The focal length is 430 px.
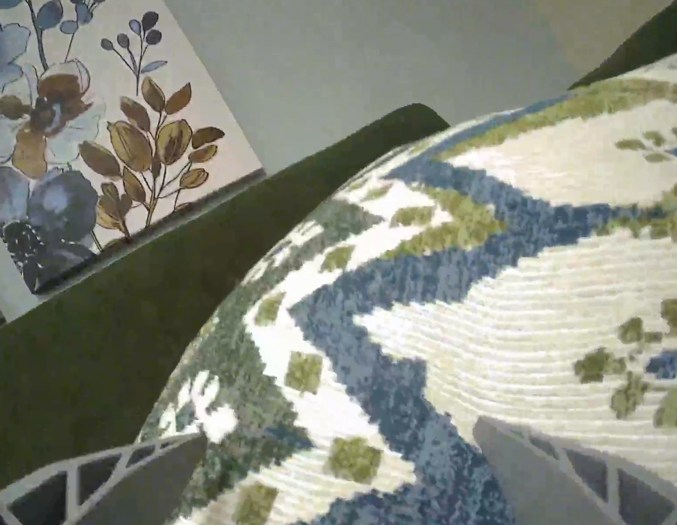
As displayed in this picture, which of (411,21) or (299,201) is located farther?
(411,21)

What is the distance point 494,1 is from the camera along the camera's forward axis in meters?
1.440

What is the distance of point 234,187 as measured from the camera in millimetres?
1064

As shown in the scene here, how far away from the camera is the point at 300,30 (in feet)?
3.952

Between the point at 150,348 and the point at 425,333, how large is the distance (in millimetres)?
546

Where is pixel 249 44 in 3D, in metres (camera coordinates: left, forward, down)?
(0.234, 1.154, -0.586)

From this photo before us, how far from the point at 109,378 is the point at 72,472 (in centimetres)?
56.0

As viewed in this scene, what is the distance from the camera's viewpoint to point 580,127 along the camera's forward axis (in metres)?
0.143

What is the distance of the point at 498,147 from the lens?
0.156 metres

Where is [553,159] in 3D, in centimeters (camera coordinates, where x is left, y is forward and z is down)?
(-7.0, 13.8, -3.4)

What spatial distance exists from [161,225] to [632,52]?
931 millimetres

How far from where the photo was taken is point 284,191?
28.86 inches

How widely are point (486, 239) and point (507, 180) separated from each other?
0.084 feet

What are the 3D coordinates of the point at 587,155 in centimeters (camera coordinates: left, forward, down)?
(-7.9, 13.3, -3.5)

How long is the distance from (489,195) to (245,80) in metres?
1.131

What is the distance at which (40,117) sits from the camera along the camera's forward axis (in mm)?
944

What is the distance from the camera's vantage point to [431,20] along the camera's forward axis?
1342 millimetres

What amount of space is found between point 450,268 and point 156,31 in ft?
3.942

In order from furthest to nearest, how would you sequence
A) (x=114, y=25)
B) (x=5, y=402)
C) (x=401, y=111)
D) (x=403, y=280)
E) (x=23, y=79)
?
(x=114, y=25) → (x=23, y=79) → (x=401, y=111) → (x=5, y=402) → (x=403, y=280)

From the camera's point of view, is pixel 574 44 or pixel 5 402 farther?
pixel 574 44

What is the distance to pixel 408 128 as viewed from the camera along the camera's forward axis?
838 millimetres

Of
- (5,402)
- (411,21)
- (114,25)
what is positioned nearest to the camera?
(5,402)

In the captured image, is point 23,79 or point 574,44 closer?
point 23,79
